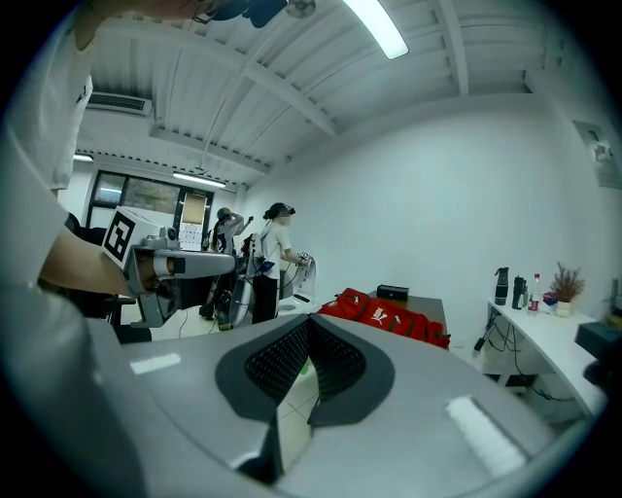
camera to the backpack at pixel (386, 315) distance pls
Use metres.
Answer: 0.49 m
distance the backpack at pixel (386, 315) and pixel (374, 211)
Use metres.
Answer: 1.08 m
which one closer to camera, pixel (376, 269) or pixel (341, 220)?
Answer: pixel (376, 269)
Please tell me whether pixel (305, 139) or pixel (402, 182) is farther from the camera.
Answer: pixel (305, 139)
